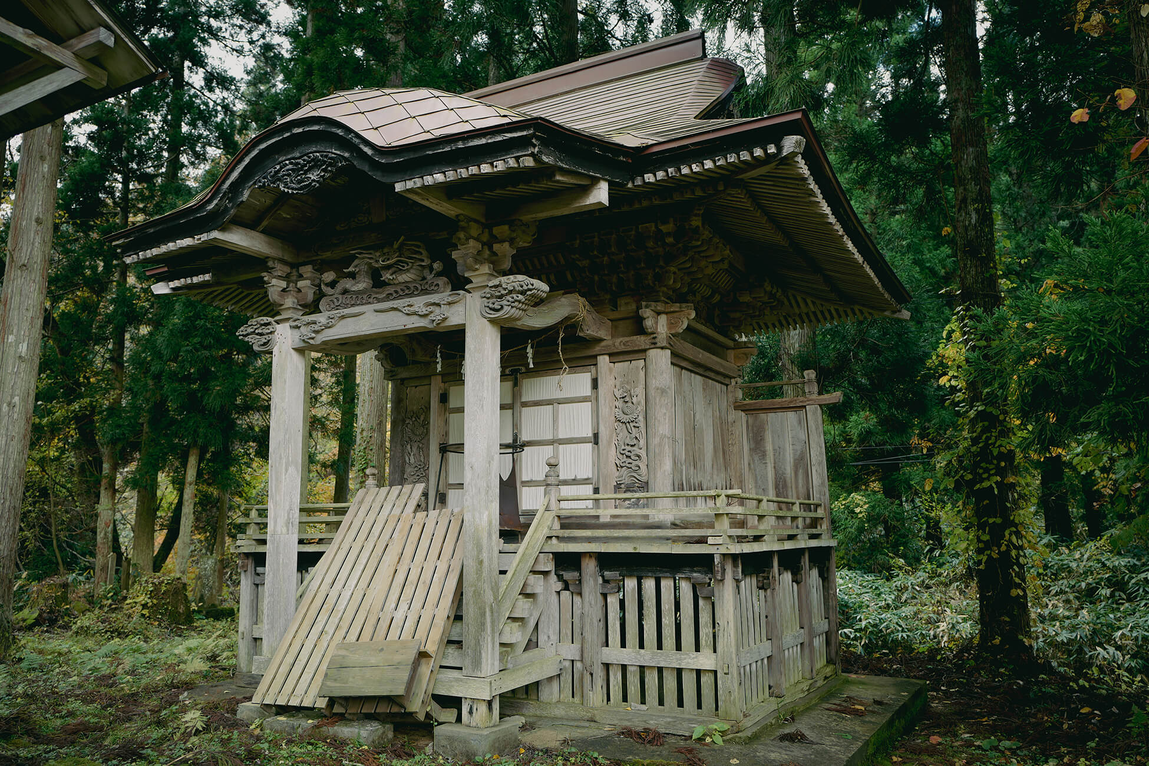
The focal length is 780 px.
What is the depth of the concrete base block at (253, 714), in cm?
600.4
